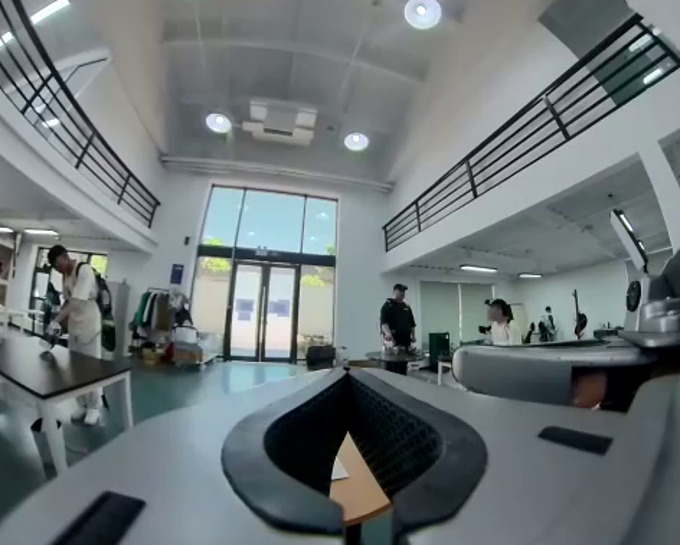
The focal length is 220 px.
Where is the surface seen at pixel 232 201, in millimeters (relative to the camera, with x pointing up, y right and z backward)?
(1742, -2653, -4887)

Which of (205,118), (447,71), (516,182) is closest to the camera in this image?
(516,182)

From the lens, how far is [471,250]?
3.73m

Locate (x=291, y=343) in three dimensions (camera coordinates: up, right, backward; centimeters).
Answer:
(-161.1, -108.5, -473.2)

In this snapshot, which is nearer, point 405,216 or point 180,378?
point 180,378

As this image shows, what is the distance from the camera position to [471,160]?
2746 mm

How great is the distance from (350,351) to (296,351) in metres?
1.23

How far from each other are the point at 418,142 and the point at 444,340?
4.58 m

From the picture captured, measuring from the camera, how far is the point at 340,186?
5.47 meters

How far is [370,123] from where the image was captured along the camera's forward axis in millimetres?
4462

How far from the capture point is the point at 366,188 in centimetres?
551.5

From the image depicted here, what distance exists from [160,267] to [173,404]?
3269 mm

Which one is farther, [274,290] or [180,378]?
[274,290]

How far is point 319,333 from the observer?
4.93 meters

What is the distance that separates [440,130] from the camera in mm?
3377

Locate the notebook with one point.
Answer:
[336, 464]

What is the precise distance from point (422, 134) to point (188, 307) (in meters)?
6.12

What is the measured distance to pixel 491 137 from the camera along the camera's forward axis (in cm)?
229.0
